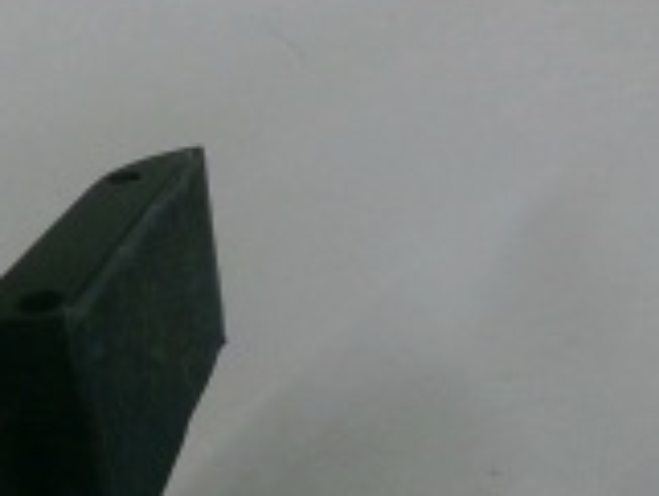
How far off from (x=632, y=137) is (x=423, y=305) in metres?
0.053

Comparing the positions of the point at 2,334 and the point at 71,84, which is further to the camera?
the point at 71,84

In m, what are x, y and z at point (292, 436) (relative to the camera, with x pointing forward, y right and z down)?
(0.130, -0.005, 0.027)

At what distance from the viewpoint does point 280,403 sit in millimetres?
133

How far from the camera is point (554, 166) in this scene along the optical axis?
6.11 inches

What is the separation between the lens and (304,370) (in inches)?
5.32

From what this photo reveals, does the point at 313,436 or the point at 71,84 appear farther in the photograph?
the point at 71,84

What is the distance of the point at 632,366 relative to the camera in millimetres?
134

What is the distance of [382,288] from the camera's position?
0.143m

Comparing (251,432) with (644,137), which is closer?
(251,432)

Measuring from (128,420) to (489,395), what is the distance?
0.214 feet

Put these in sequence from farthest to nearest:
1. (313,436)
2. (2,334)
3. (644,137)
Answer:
(644,137)
(313,436)
(2,334)

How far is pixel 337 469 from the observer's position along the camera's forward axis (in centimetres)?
12.7

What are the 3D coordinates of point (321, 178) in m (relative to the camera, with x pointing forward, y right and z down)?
(0.154, -0.001, -0.012)

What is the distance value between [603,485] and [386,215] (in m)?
0.056

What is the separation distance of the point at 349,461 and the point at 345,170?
0.052 m

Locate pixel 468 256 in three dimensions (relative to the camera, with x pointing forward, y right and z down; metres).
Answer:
(0.145, 0.023, 0.001)

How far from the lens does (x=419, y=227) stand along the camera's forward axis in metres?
0.149

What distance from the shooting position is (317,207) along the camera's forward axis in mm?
151

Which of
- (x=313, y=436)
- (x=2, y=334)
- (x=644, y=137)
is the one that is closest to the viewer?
(x=2, y=334)

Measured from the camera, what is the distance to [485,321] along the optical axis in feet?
0.456

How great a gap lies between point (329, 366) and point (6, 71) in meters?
0.083
